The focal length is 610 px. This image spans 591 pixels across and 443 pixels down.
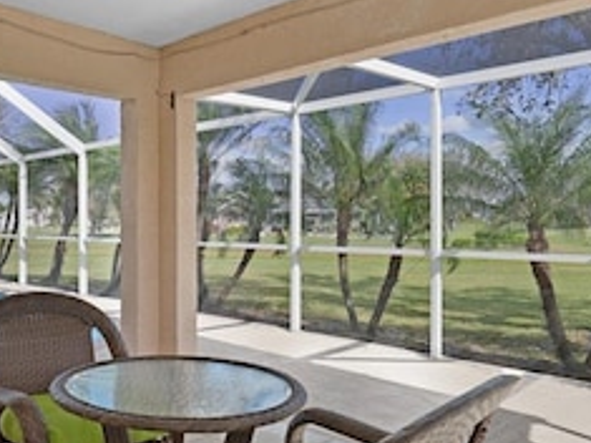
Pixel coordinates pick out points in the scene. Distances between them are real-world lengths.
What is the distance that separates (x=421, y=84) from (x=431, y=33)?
2651mm

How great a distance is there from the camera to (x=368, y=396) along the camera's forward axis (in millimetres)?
4745

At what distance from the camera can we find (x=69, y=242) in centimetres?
968

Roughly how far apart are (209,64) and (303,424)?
2.97 m

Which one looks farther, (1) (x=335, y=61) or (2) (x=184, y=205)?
(2) (x=184, y=205)

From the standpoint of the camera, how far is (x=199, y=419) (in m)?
1.82

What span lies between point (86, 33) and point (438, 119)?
342cm

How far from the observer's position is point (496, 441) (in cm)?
392

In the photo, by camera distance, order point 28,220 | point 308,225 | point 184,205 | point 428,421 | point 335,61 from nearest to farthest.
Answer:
point 428,421 < point 335,61 < point 184,205 < point 308,225 < point 28,220

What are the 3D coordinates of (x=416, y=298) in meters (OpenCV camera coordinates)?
(1.22, 0.85, 7.33)

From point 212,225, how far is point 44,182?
3.67 metres

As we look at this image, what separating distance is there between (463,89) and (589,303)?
2256 millimetres

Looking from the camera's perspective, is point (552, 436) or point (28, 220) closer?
point (552, 436)

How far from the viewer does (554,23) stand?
531 cm

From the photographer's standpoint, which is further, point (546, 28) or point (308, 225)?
point (308, 225)

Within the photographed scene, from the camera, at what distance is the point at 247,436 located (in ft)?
7.27

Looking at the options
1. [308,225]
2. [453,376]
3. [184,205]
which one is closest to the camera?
[184,205]

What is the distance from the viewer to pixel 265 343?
6.53 meters

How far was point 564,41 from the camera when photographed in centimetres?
532

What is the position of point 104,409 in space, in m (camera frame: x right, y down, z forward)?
(-0.62, 0.59, 1.84)

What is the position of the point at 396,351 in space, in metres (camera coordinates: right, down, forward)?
(0.90, 1.30, 6.52)

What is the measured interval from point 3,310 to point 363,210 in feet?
16.7

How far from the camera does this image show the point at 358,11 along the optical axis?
3.58 meters
